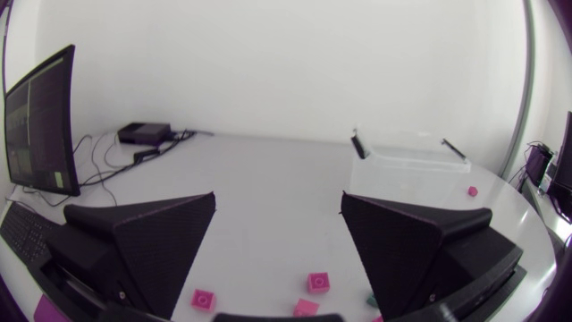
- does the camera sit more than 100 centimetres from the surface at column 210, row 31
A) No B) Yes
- A) No
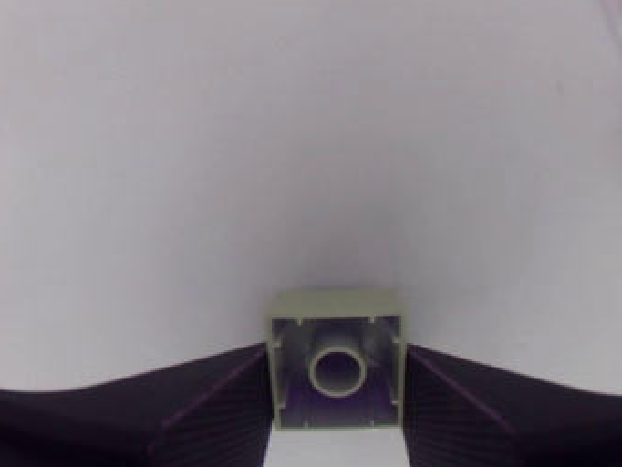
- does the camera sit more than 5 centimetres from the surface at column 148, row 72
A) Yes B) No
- A) Yes
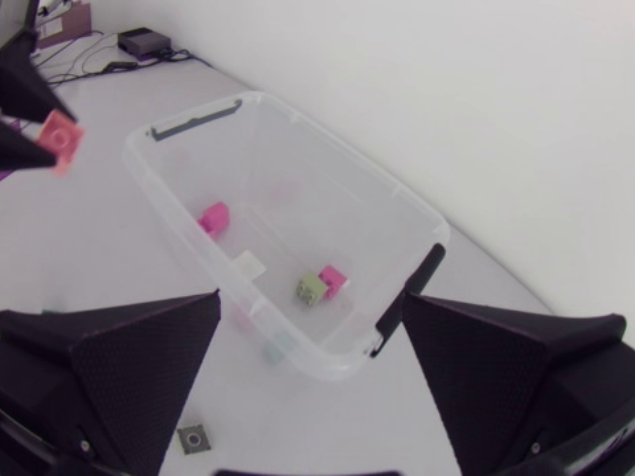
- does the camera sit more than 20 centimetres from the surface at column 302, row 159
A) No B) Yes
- B) Yes
